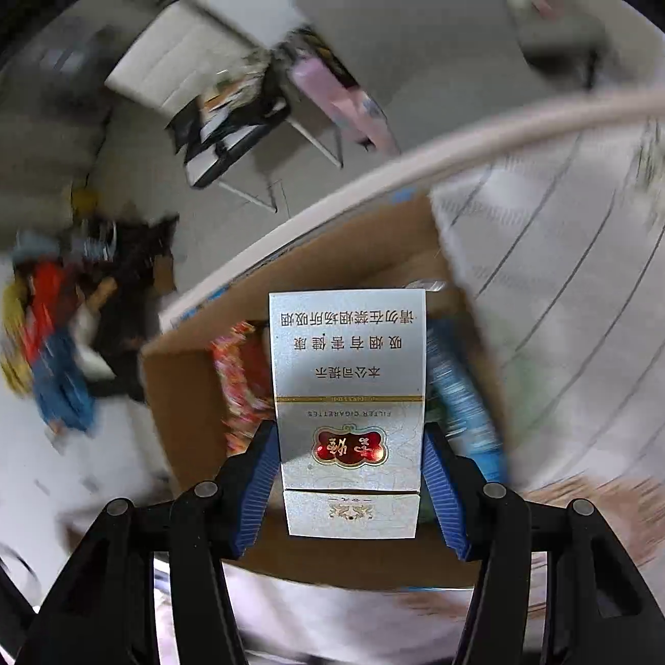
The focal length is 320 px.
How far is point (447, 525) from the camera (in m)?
0.071
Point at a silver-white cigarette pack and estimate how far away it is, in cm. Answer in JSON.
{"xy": [348, 389], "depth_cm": 10.2}
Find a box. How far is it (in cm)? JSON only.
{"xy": [182, 404], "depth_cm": 33.3}
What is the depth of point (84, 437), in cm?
145.4
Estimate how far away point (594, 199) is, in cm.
19.3
